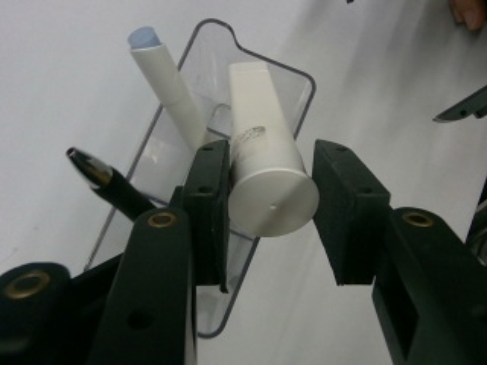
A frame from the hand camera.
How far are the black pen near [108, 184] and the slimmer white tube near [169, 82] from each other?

4.4 cm

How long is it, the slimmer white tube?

5.3 cm

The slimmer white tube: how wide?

1.1 cm

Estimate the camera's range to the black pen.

11.9 cm

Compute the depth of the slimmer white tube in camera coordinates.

12.6 cm

